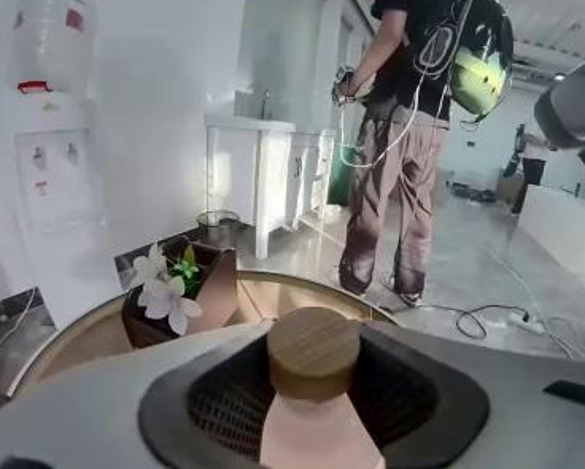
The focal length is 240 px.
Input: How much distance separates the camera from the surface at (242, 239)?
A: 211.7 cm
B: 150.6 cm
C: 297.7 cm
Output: B
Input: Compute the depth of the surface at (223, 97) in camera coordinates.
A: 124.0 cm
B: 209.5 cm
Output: A
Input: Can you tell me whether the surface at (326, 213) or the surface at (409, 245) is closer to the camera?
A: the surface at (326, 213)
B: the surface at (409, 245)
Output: B
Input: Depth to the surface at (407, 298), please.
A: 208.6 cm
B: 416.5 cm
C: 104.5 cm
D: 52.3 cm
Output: C
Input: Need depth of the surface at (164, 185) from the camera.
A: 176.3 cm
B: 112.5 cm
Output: B
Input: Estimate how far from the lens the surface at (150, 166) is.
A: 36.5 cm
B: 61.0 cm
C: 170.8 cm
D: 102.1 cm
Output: D
